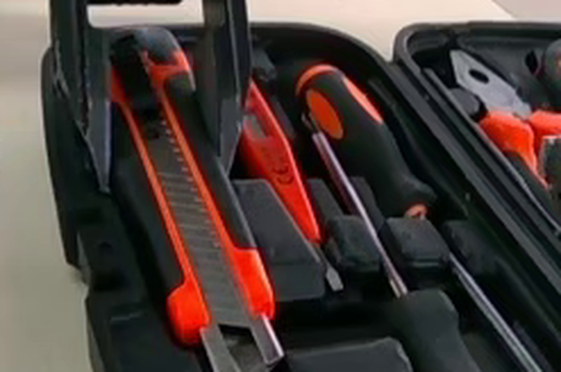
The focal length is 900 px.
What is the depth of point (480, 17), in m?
0.477
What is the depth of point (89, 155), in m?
0.277
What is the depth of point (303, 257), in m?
0.259
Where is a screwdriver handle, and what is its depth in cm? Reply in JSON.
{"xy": [339, 105], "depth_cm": 32.1}
